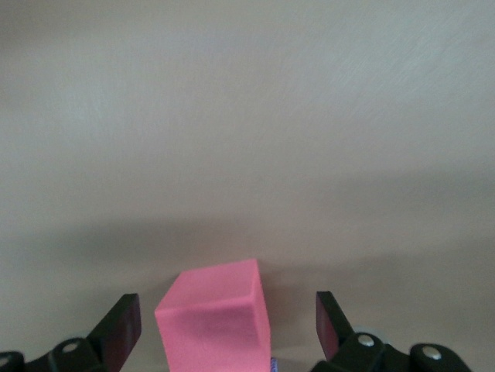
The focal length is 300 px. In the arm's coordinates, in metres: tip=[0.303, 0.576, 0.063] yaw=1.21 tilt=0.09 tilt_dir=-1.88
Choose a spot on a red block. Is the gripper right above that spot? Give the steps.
Red block: pixel (216, 322)
Going straight down, the gripper lands at: (232, 287)
Error right in the image ≈ -0.007 m
Error up in the image ≈ -0.015 m
Image right, in the arm's axes = (cos(yaw), sin(yaw)) = (cos(1.21), sin(1.21)) = (0.353, 0.936)
Image up, in the arm's axes = (-sin(yaw), cos(yaw)) = (-0.936, 0.353)
Move = error right × image right + error up × image up = -0.007 × (0.353, 0.936) + (-0.015) × (-0.936, 0.353) = (0.012, -0.012) m
New position = tip + move = (0.303, 0.576) + (0.012, -0.012) = (0.315, 0.564) m
Distance to move = √(0.012² + (-0.012)²) = 0.017 m
Lined up (within 0.02 m)? 0.017 < 0.02, so yes
